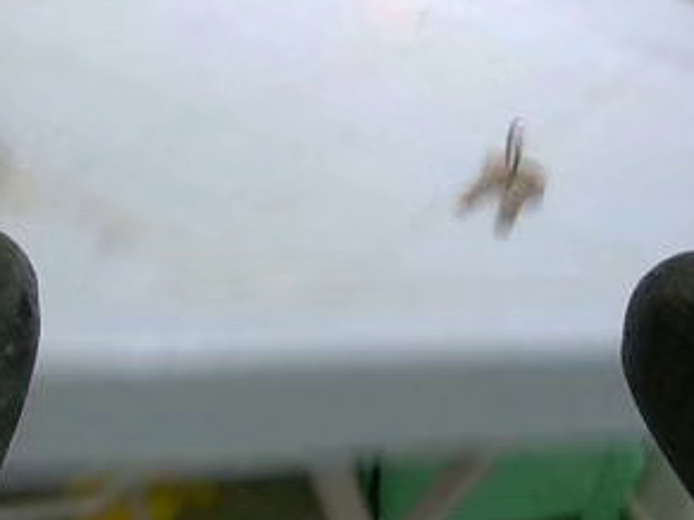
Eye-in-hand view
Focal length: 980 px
Input: the spot at pixel x=268, y=251 vs the spot at pixel x=196, y=404, which is further away
Output: I'd go with the spot at pixel x=268, y=251.
Input: Using depth, how far is the spot at pixel x=191, y=199 from the spot at pixel x=416, y=316? No need to be exact.
Output: Estimated: 0.10m.
Input: I'd like the distance from the camera to the spot at pixel x=182, y=347. No need to be exact.
Output: Looks like 0.28m.
Input: Looking at this photo, would you say the spot at pixel x=416, y=316 is nearer to the camera than the spot at pixel x=657, y=397? Return a boolean.
Output: false
Input: The spot at pixel x=191, y=199 vs the spot at pixel x=664, y=144: is the first one farther from the camera? Return a boolean.
Output: false
Input: What's the distance between the spot at pixel x=182, y=347 and the spot at pixel x=196, y=404? No need to be exact.
Output: approx 0.02m
